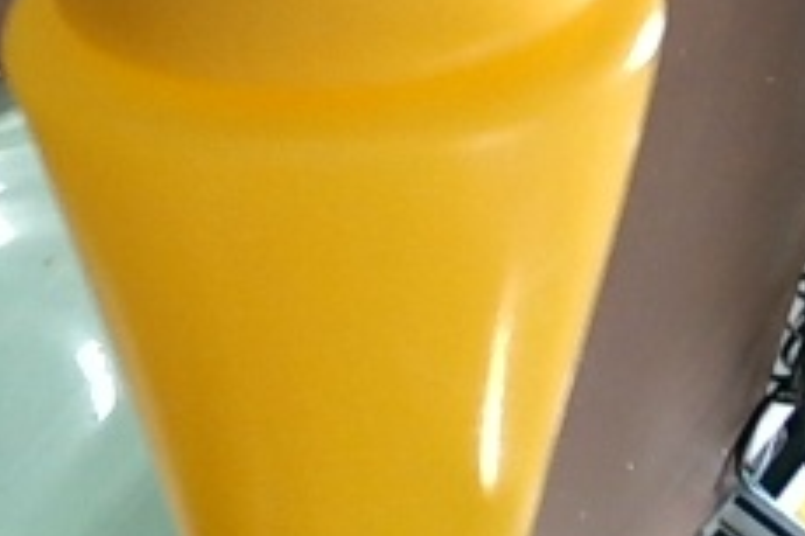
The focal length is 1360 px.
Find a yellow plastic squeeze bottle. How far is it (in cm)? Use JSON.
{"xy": [330, 43], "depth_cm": 8.0}
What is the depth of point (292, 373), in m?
0.086
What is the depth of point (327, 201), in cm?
8.0
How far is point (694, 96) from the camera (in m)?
0.542
